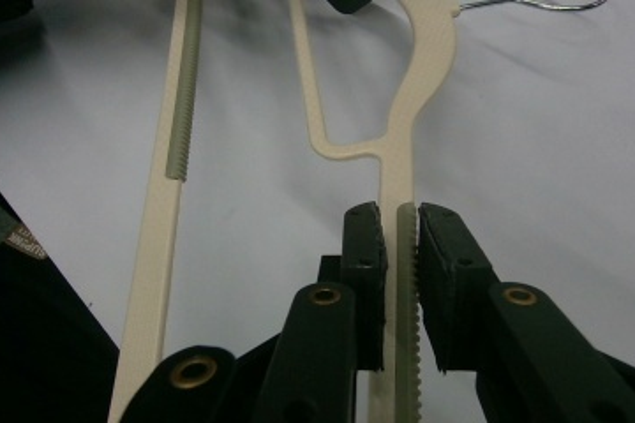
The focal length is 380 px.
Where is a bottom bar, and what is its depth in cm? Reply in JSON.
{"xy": [168, 192], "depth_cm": 11.3}
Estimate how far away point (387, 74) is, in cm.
19.8
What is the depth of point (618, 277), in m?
0.150
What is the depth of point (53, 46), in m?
0.228
